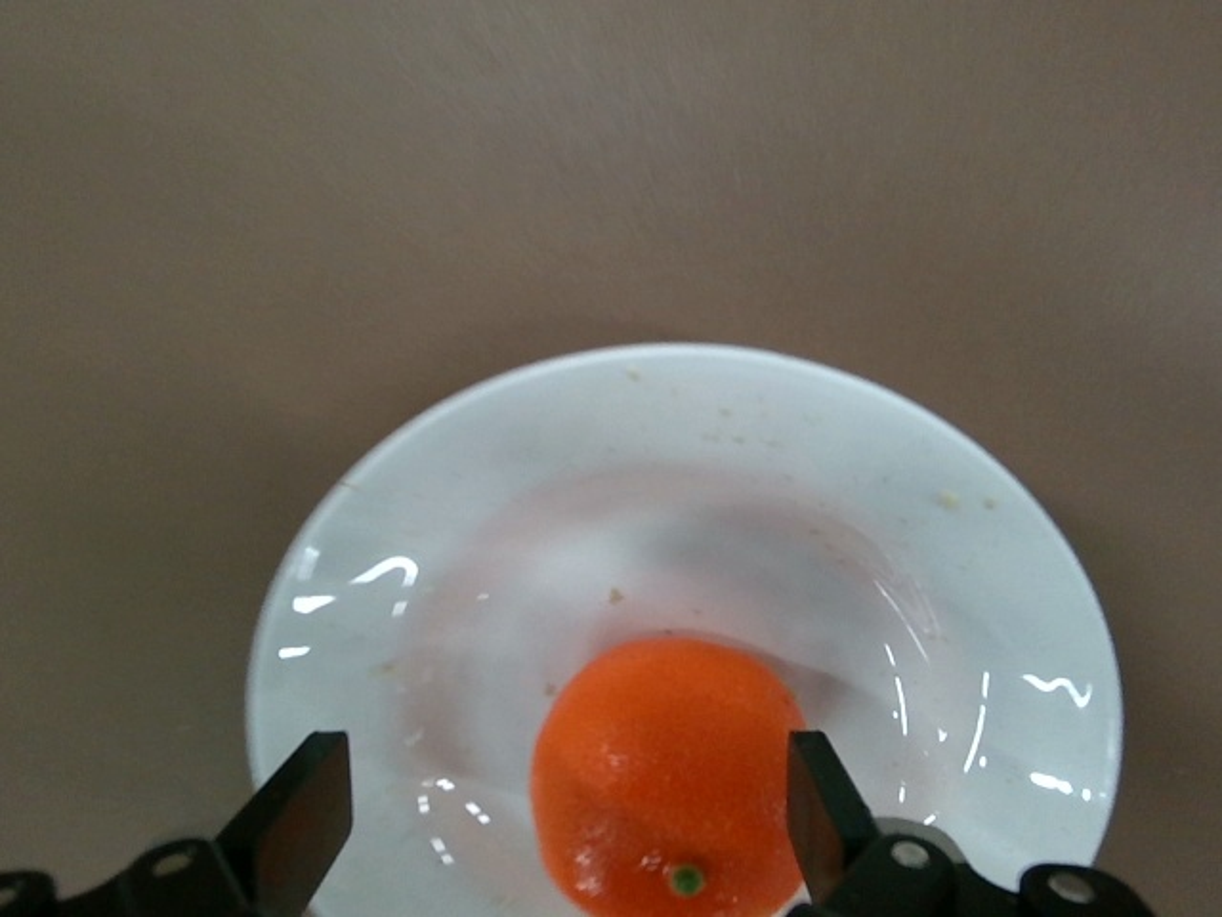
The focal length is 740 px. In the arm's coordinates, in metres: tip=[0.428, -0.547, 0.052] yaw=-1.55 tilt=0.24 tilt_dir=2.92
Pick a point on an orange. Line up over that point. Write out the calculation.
Orange: pixel (659, 749)
Spot straight below the gripper: (575, 719)
Gap right in the picture ~ 0.020 m
Gap up in the picture ~ -0.001 m
Picture right, in the arm's axes = (cos(yaw), sin(yaw)) = (cos(-1.55), sin(-1.55)) = (0.021, -1.000)
Picture up, in the arm's axes = (-sin(yaw), cos(yaw)) = (1.000, 0.021)
Move = gap right * picture right + gap up * picture up = 0.020 * (0.021, -1.000) + (-0.001) * (1.000, 0.021) = (-0.001, -0.020) m
Goal = tip + move = (0.428, -0.547) + (-0.001, -0.020) = (0.427, -0.567) m
Length of the move = sqrt((-0.001)**2 + (-0.020)**2) = 0.02002 m
Already lined up (within 0.02 m)? 0.02002 >= 0.02, so no
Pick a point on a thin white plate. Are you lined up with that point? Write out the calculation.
Thin white plate: pixel (760, 501)
Spot straight below the gripper: (575, 719)
Gap right in the picture ~ 0.046 m
Gap up in the picture ~ 0.041 m
Picture right, in the arm's axes = (cos(yaw), sin(yaw)) = (cos(-1.55), sin(-1.55)) = (0.021, -1.000)
Picture up, in the arm's axes = (-sin(yaw), cos(yaw)) = (1.000, 0.021)
Move = gap right * picture right + gap up * picture up = 0.046 * (0.021, -1.000) + 0.041 * (1.000, 0.021) = (0.042, -0.045) m
Goal = tip + move = (0.428, -0.547) + (0.042, -0.045) = (0.470, -0.592) m
Length of the move = sqrt(0.042**2 + (-0.045)**2) = 0.062 m
Lined up (within 0.02 m)? 0.062 >= 0.02, so no
